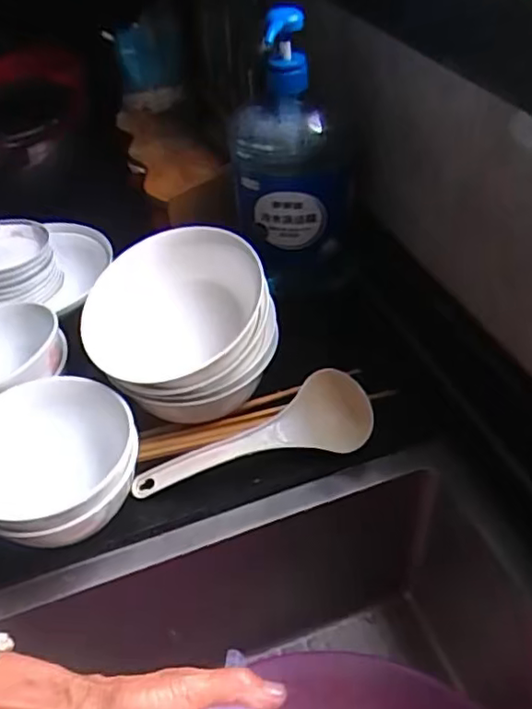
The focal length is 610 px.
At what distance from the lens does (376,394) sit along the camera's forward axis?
55.3 centimetres

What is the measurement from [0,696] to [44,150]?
66.4 centimetres

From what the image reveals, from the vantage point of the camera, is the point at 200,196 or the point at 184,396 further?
the point at 200,196

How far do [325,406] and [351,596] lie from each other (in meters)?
0.247

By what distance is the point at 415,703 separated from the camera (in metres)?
0.493

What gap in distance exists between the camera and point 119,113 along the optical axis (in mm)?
873

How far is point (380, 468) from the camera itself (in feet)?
1.671

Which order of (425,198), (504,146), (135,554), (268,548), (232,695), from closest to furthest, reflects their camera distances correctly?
1. (232,695)
2. (135,554)
3. (504,146)
4. (425,198)
5. (268,548)

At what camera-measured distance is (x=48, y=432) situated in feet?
1.550

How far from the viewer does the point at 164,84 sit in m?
0.816

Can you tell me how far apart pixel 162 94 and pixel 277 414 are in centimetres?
50.6

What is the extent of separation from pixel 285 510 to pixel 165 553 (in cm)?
9.7

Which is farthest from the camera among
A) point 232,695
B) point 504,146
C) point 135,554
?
point 504,146

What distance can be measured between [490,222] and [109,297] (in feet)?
1.210

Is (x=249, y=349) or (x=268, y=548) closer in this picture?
(x=249, y=349)

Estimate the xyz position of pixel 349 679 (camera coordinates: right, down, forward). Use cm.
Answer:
(6.7, 26.0, 49.2)

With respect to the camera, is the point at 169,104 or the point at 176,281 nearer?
the point at 176,281

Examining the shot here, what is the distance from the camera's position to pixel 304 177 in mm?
568

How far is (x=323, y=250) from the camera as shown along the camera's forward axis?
0.626 m

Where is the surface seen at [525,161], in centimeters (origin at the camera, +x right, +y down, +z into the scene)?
(22.7, -16.9, 53.6)

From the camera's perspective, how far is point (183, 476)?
0.490 metres

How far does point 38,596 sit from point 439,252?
473 mm

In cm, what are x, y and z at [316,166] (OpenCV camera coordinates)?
(4.7, -17.4, 56.3)
